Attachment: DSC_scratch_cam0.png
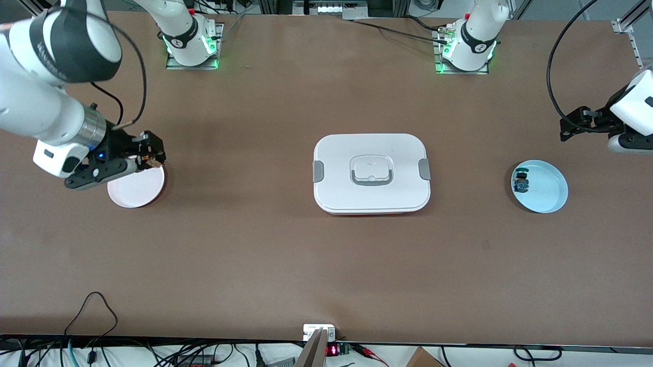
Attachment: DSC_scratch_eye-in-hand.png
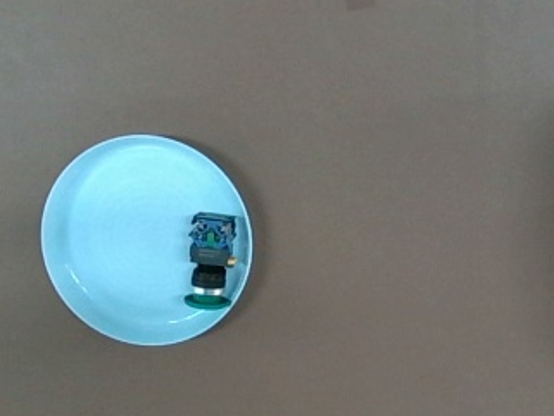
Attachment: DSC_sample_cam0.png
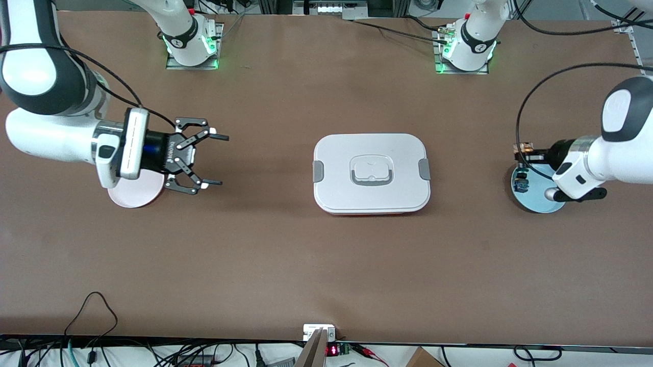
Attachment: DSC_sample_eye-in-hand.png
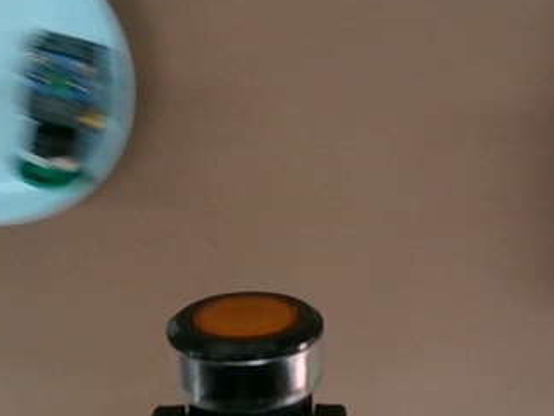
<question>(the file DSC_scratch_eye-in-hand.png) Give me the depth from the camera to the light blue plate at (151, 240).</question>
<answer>59.2 cm</answer>
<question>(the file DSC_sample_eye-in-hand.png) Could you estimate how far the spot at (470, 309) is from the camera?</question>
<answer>45.6 cm</answer>
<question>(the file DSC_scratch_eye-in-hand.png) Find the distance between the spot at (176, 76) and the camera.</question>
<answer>56.8 cm</answer>
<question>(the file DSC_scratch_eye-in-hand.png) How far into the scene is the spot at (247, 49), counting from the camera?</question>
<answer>55.7 cm</answer>
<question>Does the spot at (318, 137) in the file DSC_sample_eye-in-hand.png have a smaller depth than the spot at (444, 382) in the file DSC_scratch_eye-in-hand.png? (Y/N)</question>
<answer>Y</answer>
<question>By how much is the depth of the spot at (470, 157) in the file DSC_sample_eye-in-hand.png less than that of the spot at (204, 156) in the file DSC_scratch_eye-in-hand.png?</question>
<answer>18.1 cm</answer>
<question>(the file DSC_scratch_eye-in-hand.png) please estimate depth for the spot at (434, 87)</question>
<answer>54.6 cm</answer>
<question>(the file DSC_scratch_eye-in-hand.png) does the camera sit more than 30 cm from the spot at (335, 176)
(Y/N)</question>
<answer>Y</answer>
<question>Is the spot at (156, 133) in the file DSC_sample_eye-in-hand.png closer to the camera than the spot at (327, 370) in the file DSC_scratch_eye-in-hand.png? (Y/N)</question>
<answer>Y</answer>
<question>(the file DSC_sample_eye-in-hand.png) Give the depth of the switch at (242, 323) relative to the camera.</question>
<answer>15.8 cm</answer>
